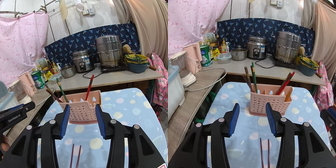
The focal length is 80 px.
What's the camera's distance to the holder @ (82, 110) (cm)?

32.5 cm.

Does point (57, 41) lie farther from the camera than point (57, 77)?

Yes.

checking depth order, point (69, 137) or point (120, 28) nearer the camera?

Point (69, 137).

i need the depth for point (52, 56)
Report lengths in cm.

121.2 cm.

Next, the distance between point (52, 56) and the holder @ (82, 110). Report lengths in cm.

117.4 cm.

